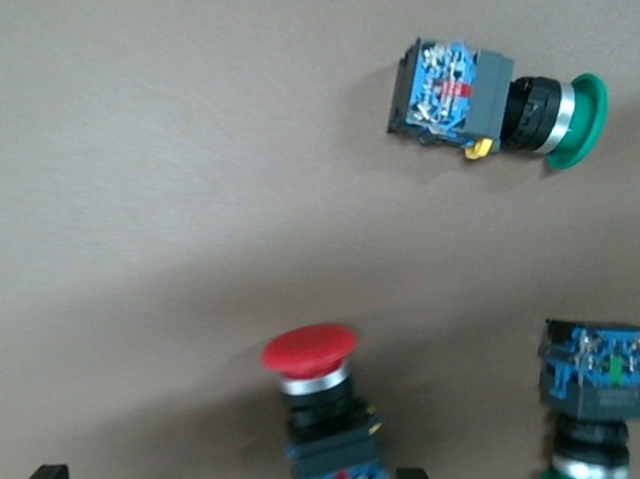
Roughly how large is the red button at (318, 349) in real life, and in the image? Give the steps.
Real size ≈ 3.8 cm
Opposite edges: (263, 363), (356, 340)
Size in pixels = √((356 − 263)² + (363 − 340)²) = 96 px
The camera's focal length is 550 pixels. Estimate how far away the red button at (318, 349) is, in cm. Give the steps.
Distance from the camera = focal length × real size ÷ size in pixels = 550 × 3.8 ÷ 96 = 21.8 cm
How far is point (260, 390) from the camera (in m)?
0.240
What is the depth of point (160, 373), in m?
0.235
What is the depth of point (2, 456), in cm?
23.2
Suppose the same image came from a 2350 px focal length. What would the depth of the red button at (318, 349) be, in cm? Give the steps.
Distance from the camera = focal length × real size ÷ size in pixels = 2350 × 3.8 ÷ 96 = 93.0 cm
